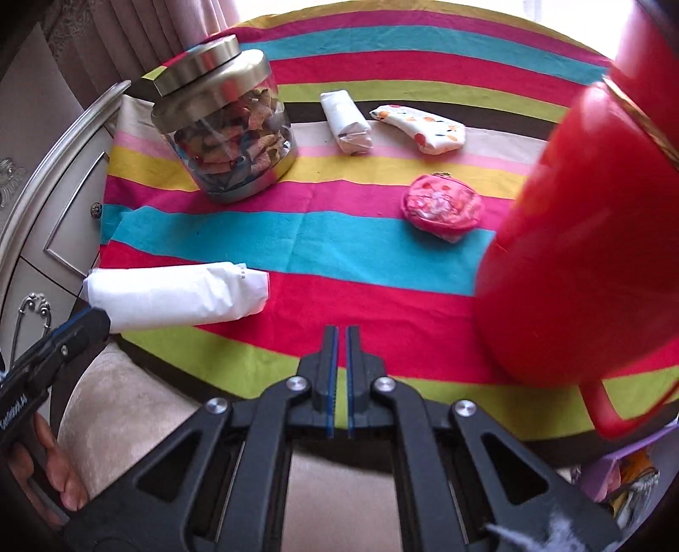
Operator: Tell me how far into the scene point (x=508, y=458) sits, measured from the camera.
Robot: ~4.6 centimeters
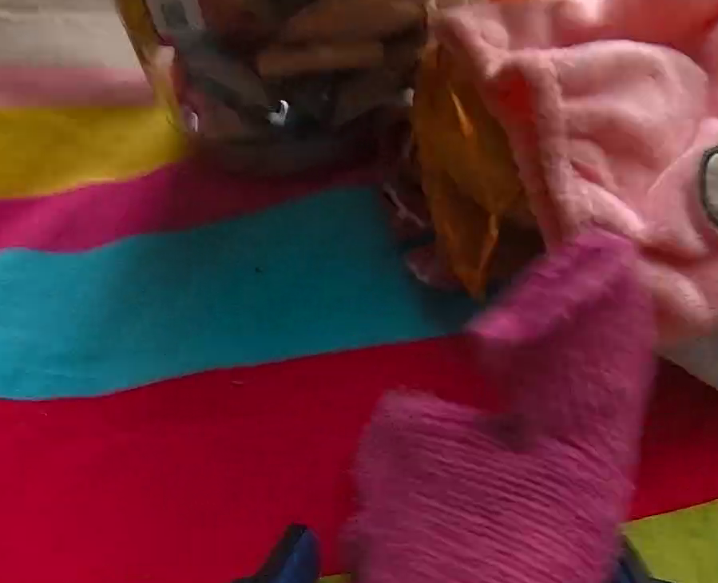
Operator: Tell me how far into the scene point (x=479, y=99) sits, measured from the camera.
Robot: ~13.3 centimeters
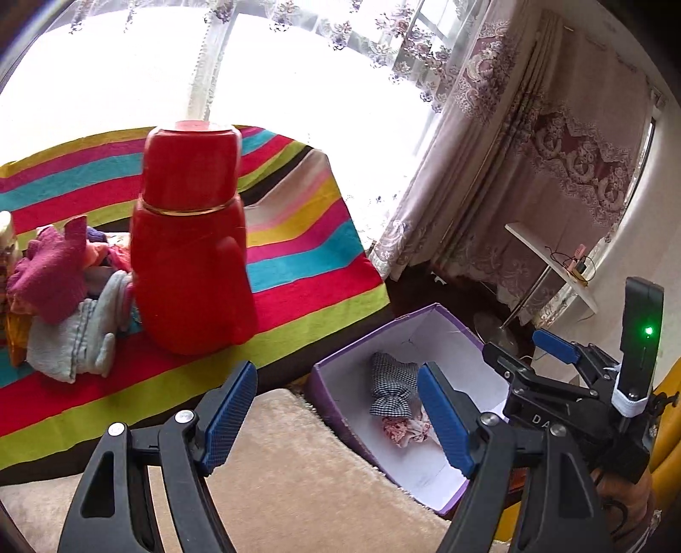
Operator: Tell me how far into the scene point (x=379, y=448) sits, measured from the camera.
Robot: ~34.0 centimeters
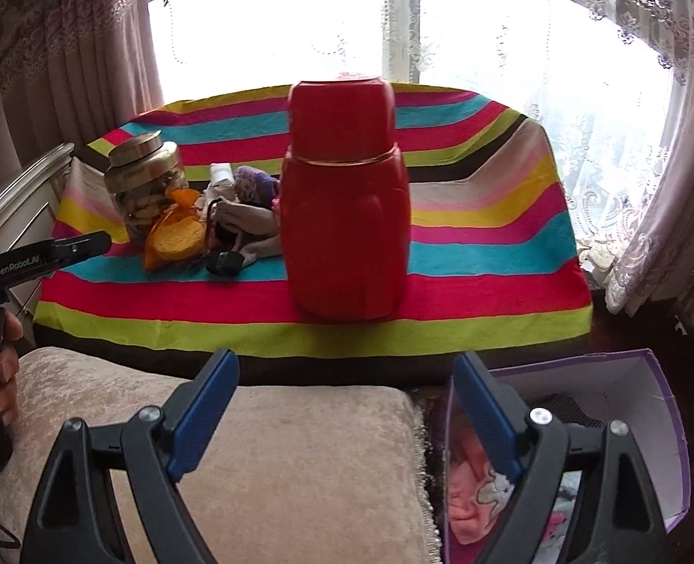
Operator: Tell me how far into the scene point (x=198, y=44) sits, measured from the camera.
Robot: ~52.5 centimeters
